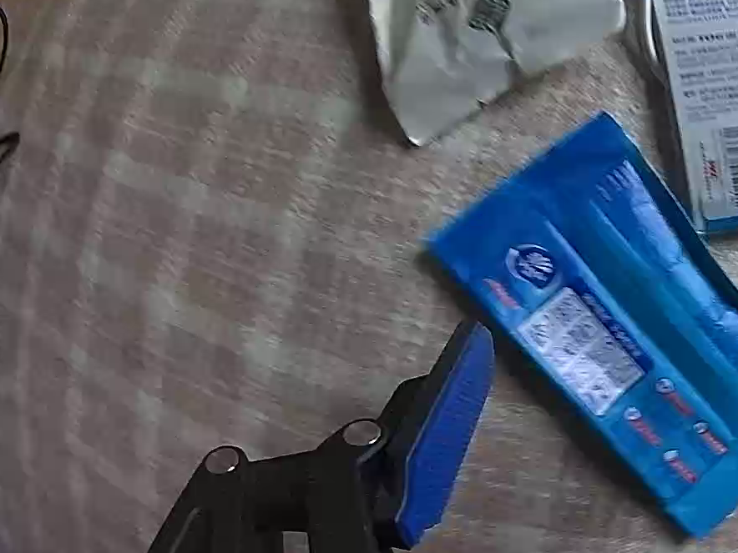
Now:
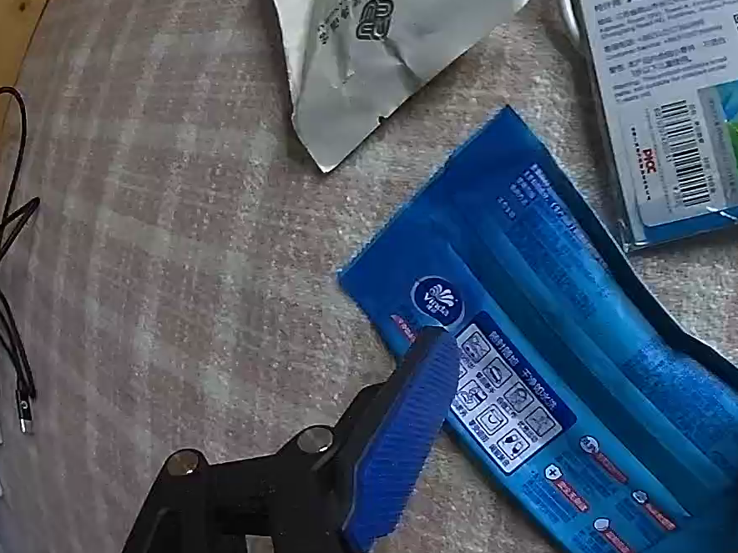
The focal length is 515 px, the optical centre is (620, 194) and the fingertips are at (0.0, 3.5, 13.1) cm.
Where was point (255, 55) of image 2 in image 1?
[322, 18]
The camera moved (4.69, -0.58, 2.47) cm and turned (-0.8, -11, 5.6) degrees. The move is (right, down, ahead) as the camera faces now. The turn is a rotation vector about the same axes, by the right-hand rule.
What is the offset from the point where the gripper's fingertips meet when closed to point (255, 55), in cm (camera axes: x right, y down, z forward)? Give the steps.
In image 1: (322, 18)
Lens distortion: too large to triangulate
Depth by eye ≈ 13.6 cm
Right of the camera ≈ -12.2 cm
Down from the camera ≈ -4.7 cm
From the fingertips = (right, down, depth) - fingertips = (-12.2, -4.7, 13.6) - (0.0, 3.5, 13.1) = (-12.2, -8.2, 0.5) cm
Is that point where the fingertips would close? no
